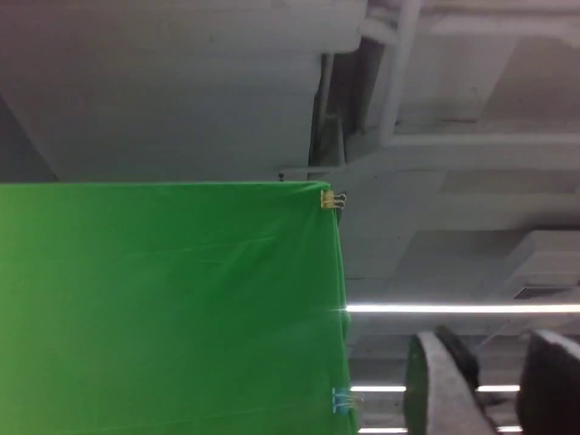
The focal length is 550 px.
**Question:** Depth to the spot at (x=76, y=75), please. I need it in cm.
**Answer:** 137.3 cm

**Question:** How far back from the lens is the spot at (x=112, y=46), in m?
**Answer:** 1.290 m

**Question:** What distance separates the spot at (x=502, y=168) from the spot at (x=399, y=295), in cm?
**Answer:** 104.9 cm

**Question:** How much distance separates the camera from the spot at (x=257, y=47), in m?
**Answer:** 1.301 m

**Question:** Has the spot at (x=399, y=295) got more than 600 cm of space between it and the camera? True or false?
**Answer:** false

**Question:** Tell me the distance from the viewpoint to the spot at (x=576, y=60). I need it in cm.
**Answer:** 136.3 cm

